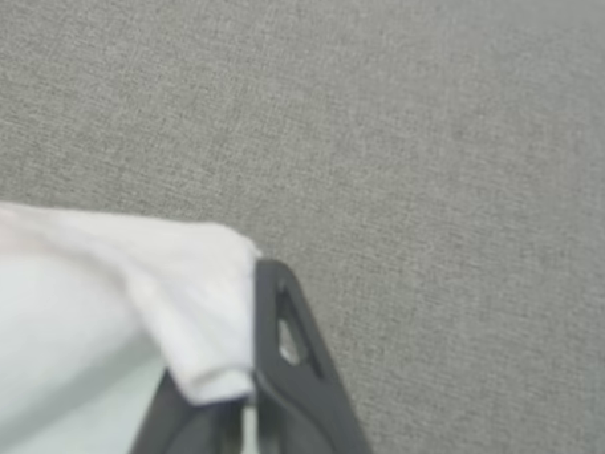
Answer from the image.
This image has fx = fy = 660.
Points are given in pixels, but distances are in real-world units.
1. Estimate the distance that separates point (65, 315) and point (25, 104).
0.164 metres
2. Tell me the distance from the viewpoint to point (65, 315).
0.100 metres
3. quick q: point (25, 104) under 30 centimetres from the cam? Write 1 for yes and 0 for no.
1
